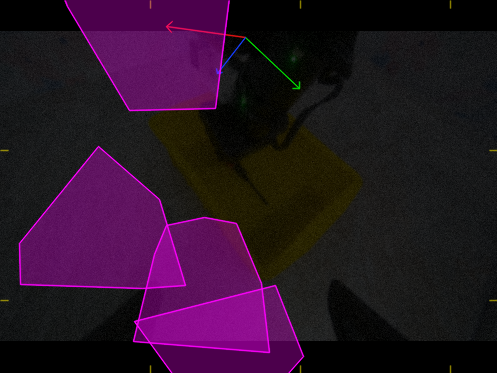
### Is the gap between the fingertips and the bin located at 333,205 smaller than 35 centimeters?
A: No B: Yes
B

